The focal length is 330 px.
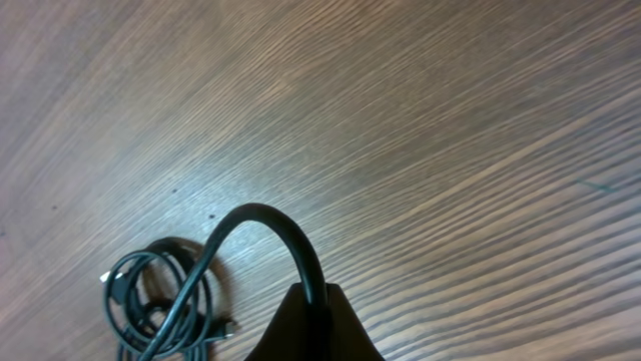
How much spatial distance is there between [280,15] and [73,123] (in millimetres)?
251

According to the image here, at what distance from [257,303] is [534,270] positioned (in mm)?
201

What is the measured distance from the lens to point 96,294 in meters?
0.340

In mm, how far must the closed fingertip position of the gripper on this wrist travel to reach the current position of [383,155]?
146

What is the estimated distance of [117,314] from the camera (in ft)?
1.019

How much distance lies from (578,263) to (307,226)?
17.1 cm

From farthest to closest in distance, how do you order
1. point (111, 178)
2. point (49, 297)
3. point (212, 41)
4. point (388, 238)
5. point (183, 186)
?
1. point (49, 297)
2. point (111, 178)
3. point (183, 186)
4. point (212, 41)
5. point (388, 238)

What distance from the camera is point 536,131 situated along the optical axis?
7.49 inches

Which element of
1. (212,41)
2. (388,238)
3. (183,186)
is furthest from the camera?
(183,186)

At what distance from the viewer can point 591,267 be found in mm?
186

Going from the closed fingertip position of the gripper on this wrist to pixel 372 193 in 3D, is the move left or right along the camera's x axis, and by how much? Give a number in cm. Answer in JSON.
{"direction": "right", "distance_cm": 3.9}

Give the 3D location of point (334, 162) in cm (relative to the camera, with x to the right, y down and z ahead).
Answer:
(1.2, -1.2, 23.6)

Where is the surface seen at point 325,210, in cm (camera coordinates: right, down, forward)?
(0.6, 2.2, 24.2)

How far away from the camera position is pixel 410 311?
225 millimetres

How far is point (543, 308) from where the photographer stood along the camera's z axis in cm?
19.6

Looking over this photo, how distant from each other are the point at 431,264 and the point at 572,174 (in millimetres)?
98

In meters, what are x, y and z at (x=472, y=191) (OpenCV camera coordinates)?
(0.098, 0.007, 0.205)

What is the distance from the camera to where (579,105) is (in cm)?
18.2

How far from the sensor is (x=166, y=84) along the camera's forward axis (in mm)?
285

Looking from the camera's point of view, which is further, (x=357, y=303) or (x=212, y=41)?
(x=212, y=41)

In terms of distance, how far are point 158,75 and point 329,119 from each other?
166 mm

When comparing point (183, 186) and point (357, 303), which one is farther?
point (183, 186)

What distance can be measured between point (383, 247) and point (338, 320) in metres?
0.166

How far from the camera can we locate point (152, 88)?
291mm

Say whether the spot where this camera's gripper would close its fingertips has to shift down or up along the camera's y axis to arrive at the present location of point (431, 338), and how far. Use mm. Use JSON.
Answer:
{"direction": "down", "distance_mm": 74}

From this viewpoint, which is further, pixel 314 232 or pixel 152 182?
pixel 152 182

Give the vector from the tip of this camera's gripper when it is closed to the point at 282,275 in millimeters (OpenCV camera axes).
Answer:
(-27, 41, 164)
